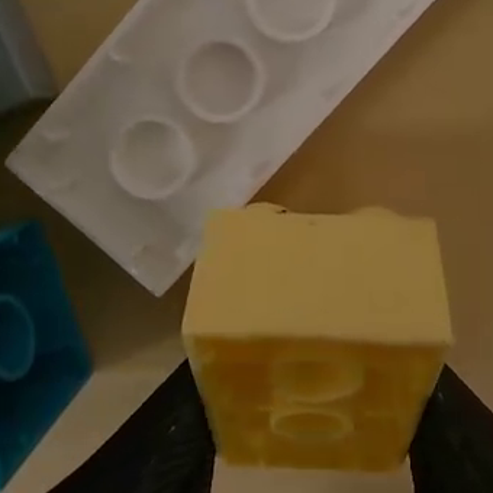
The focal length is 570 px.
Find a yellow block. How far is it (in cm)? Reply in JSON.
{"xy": [318, 334], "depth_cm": 6.4}
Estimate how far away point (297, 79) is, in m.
0.086
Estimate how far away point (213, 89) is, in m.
0.086
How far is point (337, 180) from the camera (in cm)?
10.0
